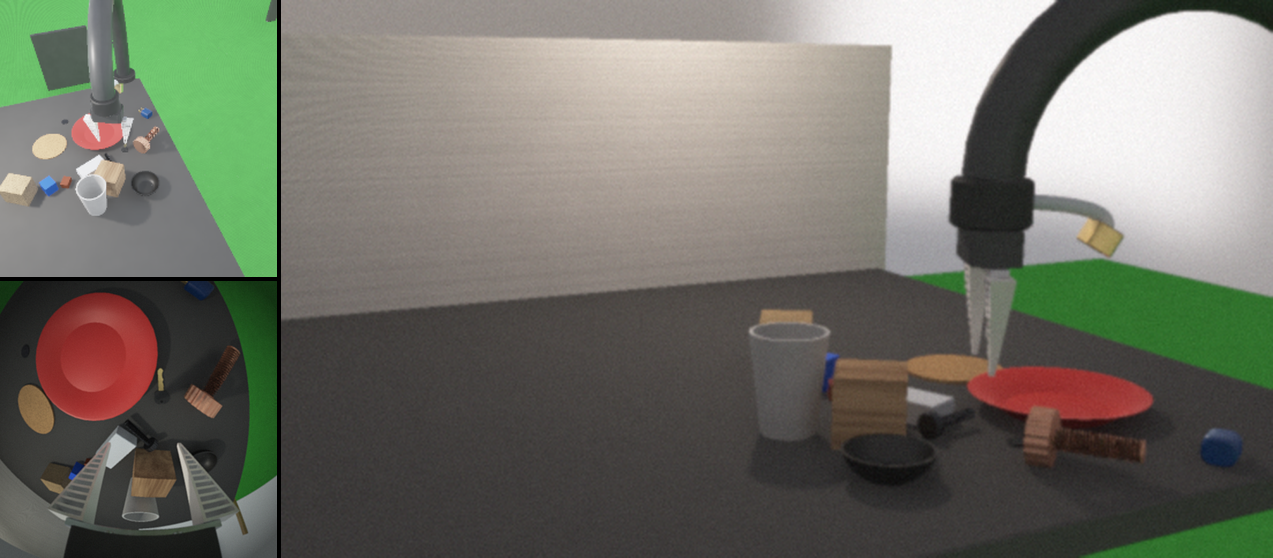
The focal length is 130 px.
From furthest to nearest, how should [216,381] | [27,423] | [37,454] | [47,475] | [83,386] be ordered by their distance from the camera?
[37,454]
[47,475]
[27,423]
[83,386]
[216,381]

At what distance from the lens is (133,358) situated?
0.454 feet

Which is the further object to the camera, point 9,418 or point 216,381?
point 9,418

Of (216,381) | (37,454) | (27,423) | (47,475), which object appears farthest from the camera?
(37,454)

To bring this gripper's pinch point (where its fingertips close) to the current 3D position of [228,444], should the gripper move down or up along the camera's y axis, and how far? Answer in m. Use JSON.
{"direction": "down", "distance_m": 0.025}

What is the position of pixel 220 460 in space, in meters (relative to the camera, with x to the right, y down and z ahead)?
(0.185, 0.094, 0.235)

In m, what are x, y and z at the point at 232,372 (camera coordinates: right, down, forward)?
(0.138, -0.070, 0.143)

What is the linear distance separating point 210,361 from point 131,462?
0.219 meters

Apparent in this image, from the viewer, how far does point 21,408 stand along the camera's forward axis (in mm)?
182

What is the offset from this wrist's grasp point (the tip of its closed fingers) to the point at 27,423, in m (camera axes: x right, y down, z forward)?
(-0.245, -0.018, 0.069)

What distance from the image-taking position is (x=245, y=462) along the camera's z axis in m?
1.571

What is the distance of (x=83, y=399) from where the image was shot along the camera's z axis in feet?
0.545

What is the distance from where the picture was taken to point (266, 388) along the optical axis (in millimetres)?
934

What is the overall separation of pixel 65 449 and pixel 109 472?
108 mm

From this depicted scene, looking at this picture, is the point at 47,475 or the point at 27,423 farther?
the point at 47,475

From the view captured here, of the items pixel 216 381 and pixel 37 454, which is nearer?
pixel 216 381

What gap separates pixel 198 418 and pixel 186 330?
13.0cm

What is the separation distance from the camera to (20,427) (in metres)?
0.212

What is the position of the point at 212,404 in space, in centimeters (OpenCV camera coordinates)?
(8.1, -1.7, 12.2)

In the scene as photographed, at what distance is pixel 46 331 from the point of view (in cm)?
10.8

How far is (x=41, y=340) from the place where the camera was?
4.42 inches

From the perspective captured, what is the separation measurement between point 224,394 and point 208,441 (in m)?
0.092

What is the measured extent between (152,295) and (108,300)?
0.055 metres

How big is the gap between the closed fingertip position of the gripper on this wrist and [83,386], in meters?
0.113

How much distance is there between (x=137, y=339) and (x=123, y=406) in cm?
8.3

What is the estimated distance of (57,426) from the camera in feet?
0.665

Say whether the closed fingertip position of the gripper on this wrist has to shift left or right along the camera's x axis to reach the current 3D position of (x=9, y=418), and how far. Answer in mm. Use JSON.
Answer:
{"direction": "left", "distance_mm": 332}
